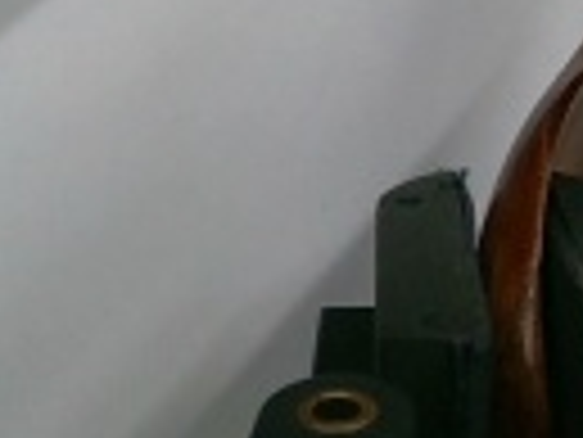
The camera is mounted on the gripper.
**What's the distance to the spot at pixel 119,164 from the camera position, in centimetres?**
Around 17.5 centimetres.

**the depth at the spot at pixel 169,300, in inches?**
6.4 inches from the camera.

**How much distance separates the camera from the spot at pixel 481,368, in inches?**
3.0 inches or so.

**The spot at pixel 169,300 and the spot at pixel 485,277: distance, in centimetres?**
It comes to 8.1 centimetres.

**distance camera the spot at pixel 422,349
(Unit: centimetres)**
Depth: 7.7 centimetres.

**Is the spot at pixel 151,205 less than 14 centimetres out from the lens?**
No

